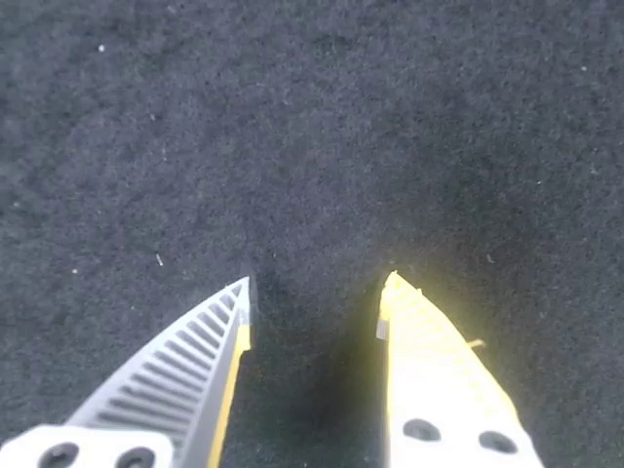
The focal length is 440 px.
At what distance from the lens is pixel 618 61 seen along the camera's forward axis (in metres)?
0.125

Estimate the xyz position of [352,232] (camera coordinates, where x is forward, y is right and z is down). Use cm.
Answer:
(12.2, 1.4, 0.1)

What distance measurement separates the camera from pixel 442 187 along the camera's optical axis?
0.124 metres

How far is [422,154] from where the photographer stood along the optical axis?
0.121 metres

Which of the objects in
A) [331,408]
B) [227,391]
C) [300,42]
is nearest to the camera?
[227,391]

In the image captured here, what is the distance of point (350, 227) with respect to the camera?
0.400 feet

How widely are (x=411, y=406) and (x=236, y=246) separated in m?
0.061

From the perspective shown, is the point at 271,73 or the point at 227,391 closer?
the point at 227,391

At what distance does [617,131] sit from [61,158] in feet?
0.499

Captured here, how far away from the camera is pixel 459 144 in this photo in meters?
0.122

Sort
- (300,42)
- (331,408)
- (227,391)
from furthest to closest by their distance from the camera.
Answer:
(331,408), (300,42), (227,391)

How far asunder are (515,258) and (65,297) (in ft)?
0.413

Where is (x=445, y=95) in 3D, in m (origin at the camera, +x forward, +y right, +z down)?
(0.119, 0.038, -0.035)

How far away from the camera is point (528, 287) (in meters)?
0.135

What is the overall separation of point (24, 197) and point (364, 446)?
11.7cm

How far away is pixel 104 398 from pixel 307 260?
61mm

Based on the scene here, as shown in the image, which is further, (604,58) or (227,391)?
(604,58)

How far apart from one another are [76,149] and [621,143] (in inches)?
5.91

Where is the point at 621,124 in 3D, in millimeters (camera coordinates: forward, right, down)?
(129, 93, -30)

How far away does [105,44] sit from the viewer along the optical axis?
10.3cm

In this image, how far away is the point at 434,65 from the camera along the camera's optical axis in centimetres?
11.6

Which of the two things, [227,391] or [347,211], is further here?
[347,211]

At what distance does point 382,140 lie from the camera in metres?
0.118
